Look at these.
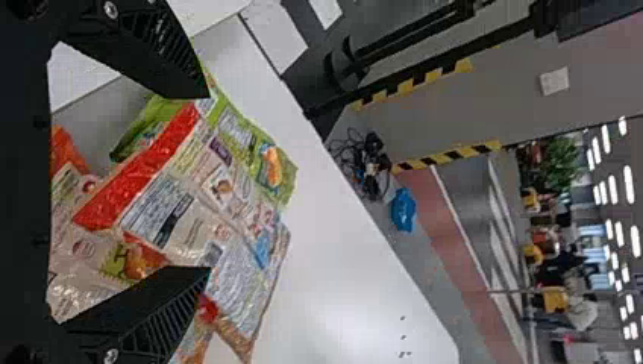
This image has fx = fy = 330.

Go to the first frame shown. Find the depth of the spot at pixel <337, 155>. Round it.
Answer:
About 7 feet.
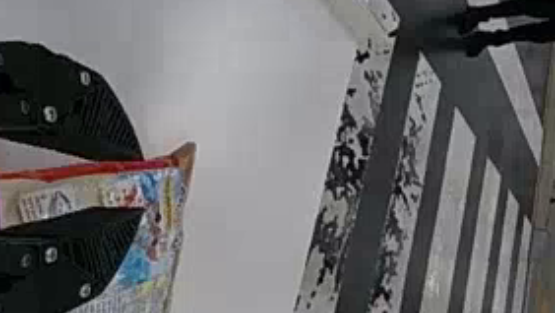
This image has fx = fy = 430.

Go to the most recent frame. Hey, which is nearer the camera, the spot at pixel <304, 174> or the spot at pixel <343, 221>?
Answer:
The spot at pixel <304, 174>.
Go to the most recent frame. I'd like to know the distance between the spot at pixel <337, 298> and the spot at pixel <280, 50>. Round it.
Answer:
About 6 feet.
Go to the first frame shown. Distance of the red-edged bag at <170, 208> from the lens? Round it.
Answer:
About 1 foot.
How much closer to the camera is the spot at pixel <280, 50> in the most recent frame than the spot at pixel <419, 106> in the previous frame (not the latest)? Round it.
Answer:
6 feet.
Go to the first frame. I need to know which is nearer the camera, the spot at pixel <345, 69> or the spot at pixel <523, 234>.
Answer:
The spot at pixel <345, 69>.
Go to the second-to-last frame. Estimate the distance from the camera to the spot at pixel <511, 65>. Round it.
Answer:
About 6 feet.
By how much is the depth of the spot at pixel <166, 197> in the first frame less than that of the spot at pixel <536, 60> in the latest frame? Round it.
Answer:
17 feet.
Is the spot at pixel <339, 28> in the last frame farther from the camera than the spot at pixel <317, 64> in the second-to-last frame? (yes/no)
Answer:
No.
